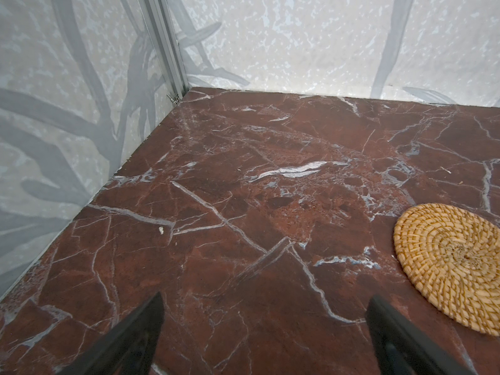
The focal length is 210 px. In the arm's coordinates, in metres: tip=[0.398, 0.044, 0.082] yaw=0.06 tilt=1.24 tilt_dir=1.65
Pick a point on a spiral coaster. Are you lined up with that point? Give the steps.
Spiral coaster: at (467, 265)
Spot straight below the gripper: (267, 345)
Offset right in the picture: about 0.166 m
Offset up in the picture: about 0.047 m
Picture right, in the arm's axes = (cos(yaw), sin(yaw)) = (cos(0.06), sin(0.06)) = (0.998, 0.060)
Picture up, in the arm's axes = (-sin(yaw), cos(yaw)) = (-0.060, 0.998)
Move = offset right * picture right + offset up * picture up = 0.166 * (0.998, 0.060) + 0.047 * (-0.060, 0.998) = (0.163, 0.057) m
Target = tip + move = (0.398, 0.044) + (0.163, 0.057) = (0.561, 0.101) m
Distance to move = sqrt(0.163^2 + 0.057^2) = 0.173 m
Lined up (within 0.02 m)? 0.173 >= 0.02, so no
